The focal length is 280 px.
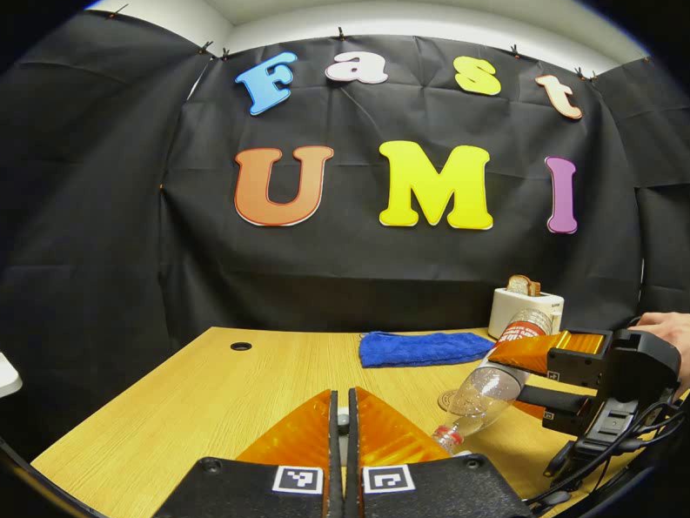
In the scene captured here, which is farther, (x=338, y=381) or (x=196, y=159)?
(x=196, y=159)

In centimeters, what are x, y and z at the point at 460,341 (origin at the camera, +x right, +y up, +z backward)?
(27.0, -21.6, -57.3)

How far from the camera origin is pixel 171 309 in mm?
694

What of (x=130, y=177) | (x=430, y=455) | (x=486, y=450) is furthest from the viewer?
(x=130, y=177)

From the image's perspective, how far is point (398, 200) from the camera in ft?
2.309

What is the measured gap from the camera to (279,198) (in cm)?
72.4

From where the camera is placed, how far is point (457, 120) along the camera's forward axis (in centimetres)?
70.1

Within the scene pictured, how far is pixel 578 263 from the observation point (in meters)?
0.654

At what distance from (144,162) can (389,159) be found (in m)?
0.746

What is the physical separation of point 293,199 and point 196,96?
69.6cm

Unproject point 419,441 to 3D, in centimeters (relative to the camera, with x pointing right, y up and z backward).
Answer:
(3.0, -8.3, -8.5)

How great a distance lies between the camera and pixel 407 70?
72.8 cm

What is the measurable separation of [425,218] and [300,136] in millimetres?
464

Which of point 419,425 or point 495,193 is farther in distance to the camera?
point 495,193

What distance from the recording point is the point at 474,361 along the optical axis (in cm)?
50.1

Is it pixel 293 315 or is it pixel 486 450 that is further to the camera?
pixel 293 315

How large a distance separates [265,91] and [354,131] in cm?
39.6

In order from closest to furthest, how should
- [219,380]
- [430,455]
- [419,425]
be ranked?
[430,455], [419,425], [219,380]

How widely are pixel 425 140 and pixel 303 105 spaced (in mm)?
410

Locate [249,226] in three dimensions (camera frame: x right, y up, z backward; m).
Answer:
(-0.260, 0.102, -0.713)

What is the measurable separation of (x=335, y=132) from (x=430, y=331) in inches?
27.72

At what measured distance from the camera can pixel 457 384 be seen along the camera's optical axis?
41.0 centimetres

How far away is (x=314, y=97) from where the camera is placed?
0.756 m
